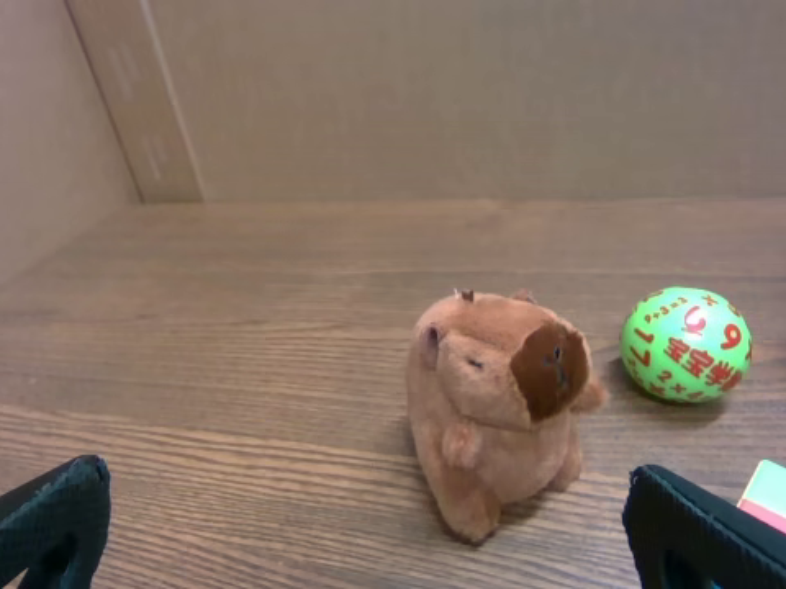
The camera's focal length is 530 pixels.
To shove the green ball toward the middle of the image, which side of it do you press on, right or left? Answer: Right
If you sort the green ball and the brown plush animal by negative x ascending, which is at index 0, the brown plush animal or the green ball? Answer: The green ball
